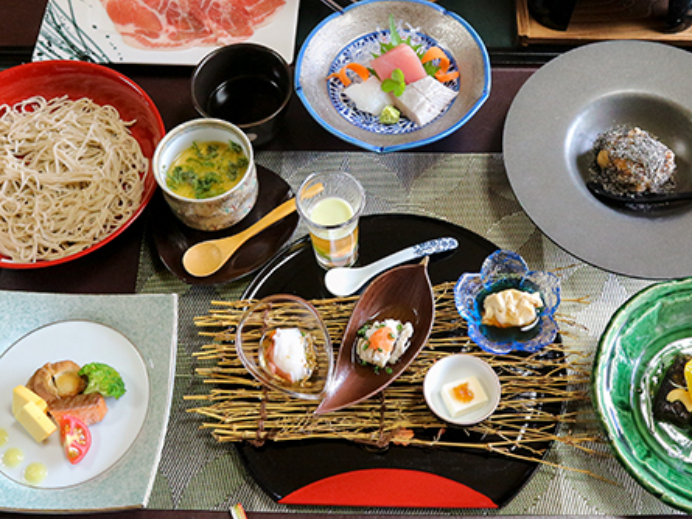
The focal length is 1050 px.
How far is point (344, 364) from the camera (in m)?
0.66
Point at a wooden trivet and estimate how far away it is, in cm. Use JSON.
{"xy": [605, 6], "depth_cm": 81.3}
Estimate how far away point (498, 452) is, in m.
0.65
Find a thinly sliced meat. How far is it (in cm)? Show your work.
Location: (187, 6)
Opposite edges: (103, 5), (282, 6)
Apparent span = sqrt((282 - 103)^2 + (6 - 5)^2) = 179 px
Actual span: about 14.0 cm
Depth = focal length * actual span / apparent span = 1050 * 14.0 / 179 = 82.1 cm
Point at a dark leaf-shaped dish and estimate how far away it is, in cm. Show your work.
Location: (372, 308)
Opposite edges: (330, 412), (426, 260)
Apparent span = sqrt((426 - 330)^2 + (412 - 260)^2) = 180 px
Actual span: about 11.7 cm
Depth = focal length * actual span / apparent span = 1050 * 11.7 / 180 = 68.2 cm
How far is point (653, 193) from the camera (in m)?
0.72
